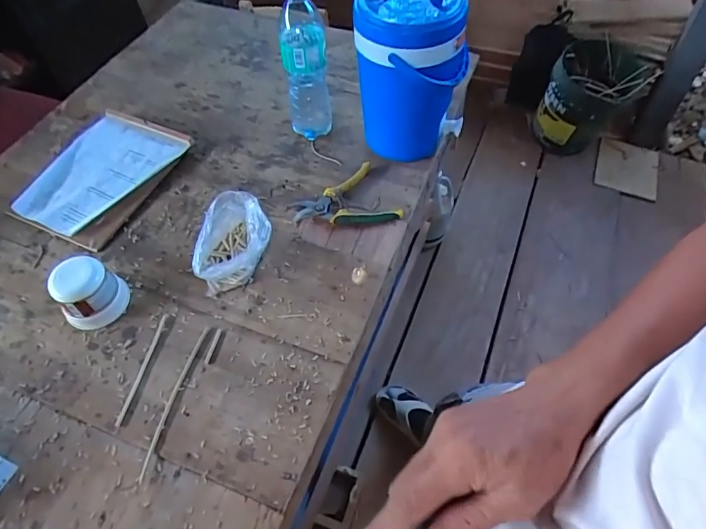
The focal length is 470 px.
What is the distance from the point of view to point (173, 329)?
0.700 meters

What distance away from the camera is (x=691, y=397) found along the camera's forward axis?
10.72 inches

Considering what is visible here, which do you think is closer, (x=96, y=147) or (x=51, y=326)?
(x=51, y=326)

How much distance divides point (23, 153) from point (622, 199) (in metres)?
2.005

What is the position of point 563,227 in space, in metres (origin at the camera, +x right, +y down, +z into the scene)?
(0.782, -0.137, 1.744)

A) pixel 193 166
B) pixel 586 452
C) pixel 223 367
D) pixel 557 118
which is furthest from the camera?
pixel 557 118

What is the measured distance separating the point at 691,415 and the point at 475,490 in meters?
0.130

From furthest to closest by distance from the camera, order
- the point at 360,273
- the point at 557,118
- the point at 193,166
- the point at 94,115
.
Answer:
the point at 557,118, the point at 94,115, the point at 193,166, the point at 360,273

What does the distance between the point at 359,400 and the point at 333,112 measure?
0.832 m

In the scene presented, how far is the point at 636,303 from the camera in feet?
1.182

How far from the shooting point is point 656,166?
84.36 inches

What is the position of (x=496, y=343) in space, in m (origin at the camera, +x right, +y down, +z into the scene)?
(0.449, 0.248, 1.467)

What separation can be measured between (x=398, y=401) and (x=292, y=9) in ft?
3.273

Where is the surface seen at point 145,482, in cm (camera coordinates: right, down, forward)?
(-25.7, 27.0, 58.2)

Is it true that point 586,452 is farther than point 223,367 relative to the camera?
No

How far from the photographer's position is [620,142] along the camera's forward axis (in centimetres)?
213.3

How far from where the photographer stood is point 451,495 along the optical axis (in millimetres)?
273

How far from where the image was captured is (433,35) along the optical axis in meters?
0.700

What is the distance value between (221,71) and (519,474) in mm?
1022

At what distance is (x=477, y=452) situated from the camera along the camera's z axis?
279 mm

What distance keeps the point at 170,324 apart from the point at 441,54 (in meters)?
0.590

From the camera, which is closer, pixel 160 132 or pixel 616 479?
pixel 616 479

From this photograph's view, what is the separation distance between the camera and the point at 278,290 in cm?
72.7
